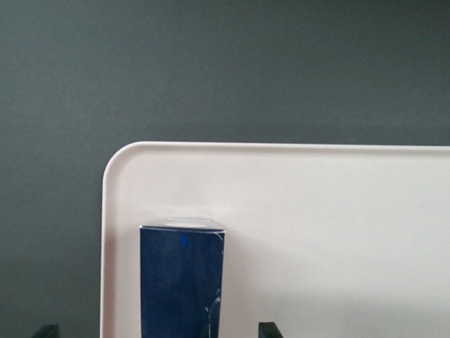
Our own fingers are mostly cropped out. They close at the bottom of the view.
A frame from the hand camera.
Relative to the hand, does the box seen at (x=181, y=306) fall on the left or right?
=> right
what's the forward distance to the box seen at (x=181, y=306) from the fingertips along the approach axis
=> 1.7 in
